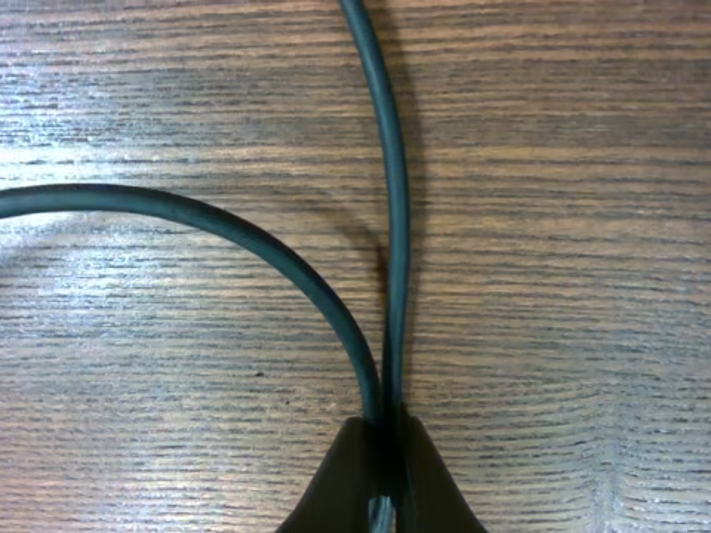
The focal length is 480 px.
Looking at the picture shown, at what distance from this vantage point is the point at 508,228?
8.9 cm

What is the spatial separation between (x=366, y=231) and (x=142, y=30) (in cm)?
5.6

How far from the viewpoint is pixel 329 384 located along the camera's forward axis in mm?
97

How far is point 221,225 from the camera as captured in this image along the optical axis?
0.300 feet

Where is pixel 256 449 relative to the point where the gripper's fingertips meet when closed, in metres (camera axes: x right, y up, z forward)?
(-0.026, -0.003, 0.006)

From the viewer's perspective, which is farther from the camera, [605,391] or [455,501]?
[605,391]

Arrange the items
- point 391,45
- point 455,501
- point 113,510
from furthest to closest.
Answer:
1. point 113,510
2. point 391,45
3. point 455,501

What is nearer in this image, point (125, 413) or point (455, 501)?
point (455, 501)

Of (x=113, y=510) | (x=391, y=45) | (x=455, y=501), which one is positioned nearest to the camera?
(x=455, y=501)

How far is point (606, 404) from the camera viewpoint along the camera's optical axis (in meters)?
0.092

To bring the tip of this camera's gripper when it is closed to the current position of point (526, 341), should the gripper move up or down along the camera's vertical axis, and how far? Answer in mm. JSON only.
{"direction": "up", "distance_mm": 20}

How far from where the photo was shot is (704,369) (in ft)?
0.291

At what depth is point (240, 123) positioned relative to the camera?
0.091 m

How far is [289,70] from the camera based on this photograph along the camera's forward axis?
89 mm

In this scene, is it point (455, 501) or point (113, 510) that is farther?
point (113, 510)

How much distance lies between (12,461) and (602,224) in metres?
0.132

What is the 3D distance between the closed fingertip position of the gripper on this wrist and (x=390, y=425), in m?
0.003

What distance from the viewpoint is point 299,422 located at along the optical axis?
3.91 inches

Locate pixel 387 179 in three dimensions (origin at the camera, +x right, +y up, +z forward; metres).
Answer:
(0.006, 0.016, 0.088)

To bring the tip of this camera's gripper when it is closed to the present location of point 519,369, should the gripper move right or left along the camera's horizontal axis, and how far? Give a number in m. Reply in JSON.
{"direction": "right", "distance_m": 0.027}

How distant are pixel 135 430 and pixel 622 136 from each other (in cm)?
11.3

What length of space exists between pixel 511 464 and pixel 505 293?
3.6 centimetres

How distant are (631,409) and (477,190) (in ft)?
0.175

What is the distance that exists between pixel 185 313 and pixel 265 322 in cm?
1.6

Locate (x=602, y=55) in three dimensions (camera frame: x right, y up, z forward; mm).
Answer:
(44, 38, 83)

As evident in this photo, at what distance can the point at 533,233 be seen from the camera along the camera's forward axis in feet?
0.291

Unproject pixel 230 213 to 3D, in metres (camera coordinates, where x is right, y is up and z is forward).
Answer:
(-0.024, 0.010, 0.093)
